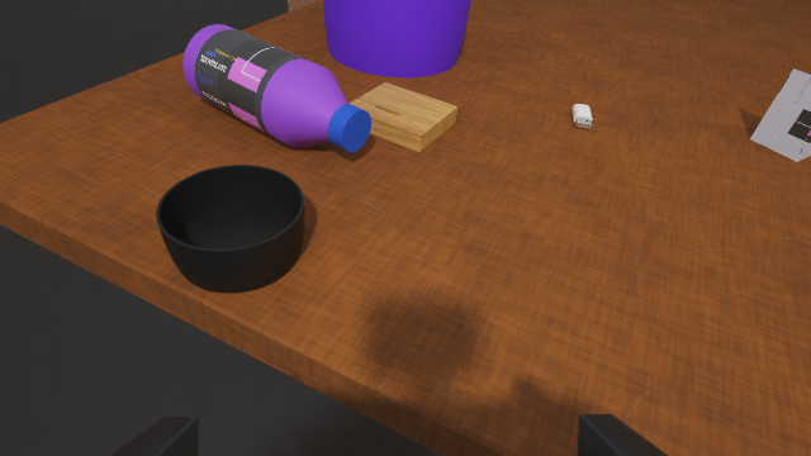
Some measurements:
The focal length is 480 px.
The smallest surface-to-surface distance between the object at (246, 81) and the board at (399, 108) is 1.6 cm.
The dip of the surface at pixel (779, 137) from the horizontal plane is 90°.
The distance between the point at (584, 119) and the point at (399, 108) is 16.5 cm.
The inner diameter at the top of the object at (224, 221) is 7.1 cm.
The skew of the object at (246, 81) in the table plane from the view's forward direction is 56°.
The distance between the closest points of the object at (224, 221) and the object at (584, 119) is 26.5 cm.
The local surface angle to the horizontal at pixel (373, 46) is 86°.
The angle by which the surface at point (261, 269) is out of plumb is 5°.
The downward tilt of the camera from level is 40°.
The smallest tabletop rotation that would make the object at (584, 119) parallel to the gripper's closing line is 78°.
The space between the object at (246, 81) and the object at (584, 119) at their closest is 19.3 cm.
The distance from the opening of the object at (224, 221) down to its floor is 2.6 cm.
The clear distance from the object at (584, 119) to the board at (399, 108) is 10.7 cm.
